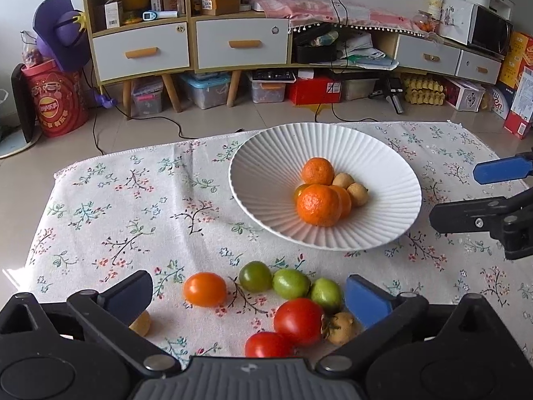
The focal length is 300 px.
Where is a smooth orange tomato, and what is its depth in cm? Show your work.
Position in the image: (205, 289)
Endpoints: (183, 289), (226, 289)
Size in pixels = 226 - 183 = 43 px
Actual size ~ 3.5 cm
Depth = focal length * actual size / size in pixels = 300 * 3.5 / 43 = 24.4 cm
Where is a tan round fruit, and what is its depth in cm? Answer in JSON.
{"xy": [359, 194], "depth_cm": 30.1}
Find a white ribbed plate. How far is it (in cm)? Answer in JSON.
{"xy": [265, 167], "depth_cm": 34.3}
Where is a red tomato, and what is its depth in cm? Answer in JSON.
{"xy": [298, 318], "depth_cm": 20.5}
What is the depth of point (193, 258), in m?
0.283
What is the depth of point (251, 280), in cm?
24.7
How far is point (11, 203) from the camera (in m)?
0.821
